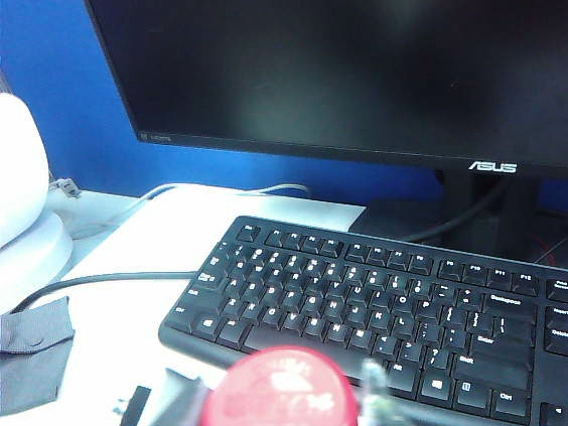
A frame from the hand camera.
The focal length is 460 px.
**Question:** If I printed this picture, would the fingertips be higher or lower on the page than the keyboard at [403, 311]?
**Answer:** lower

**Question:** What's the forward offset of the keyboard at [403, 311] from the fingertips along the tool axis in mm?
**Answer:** 199 mm

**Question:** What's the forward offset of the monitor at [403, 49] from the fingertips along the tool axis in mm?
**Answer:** 235 mm

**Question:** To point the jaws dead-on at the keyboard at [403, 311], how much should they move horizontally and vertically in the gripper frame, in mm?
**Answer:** right: 64 mm / down: 180 mm

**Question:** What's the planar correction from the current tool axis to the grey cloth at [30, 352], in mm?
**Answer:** left: 242 mm / down: 226 mm

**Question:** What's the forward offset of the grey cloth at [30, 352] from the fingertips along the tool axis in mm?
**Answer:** 191 mm

